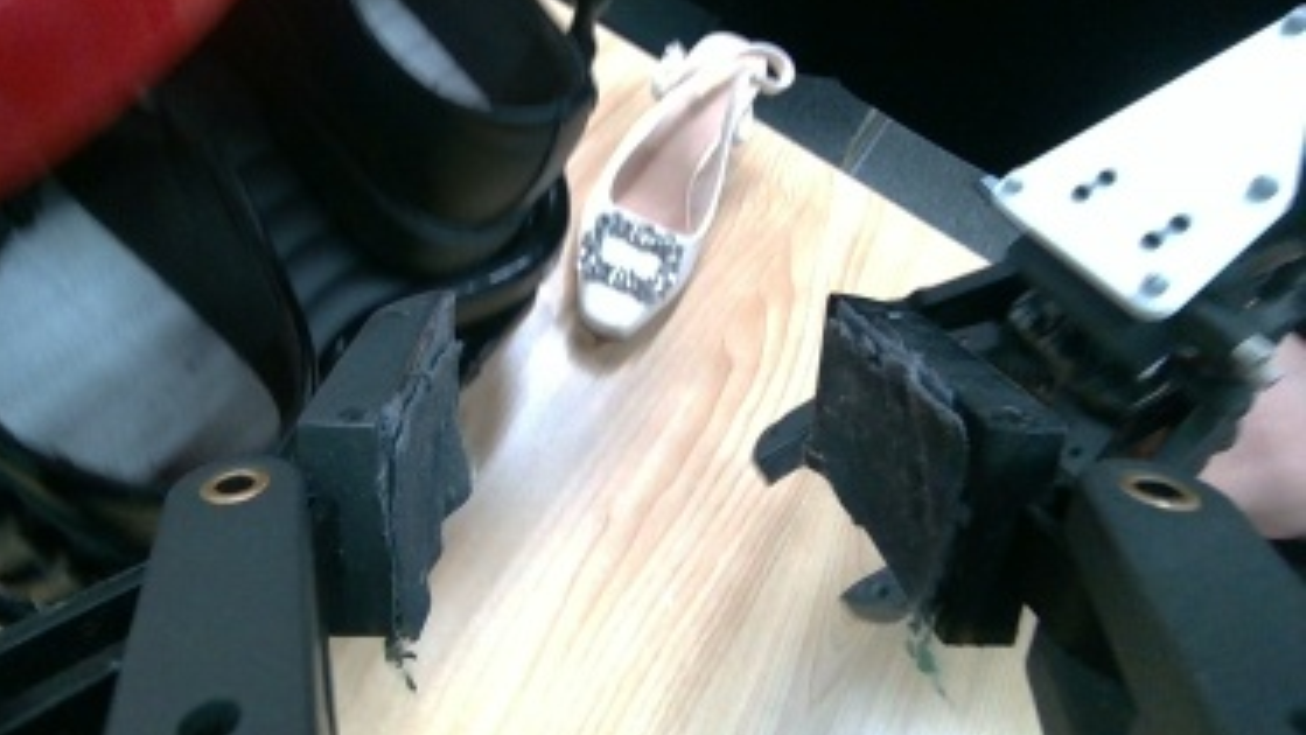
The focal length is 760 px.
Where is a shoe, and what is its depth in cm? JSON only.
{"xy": [653, 201], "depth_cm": 48.4}
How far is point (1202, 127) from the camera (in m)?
0.19
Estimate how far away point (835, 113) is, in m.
1.40
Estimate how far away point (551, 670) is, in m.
0.34
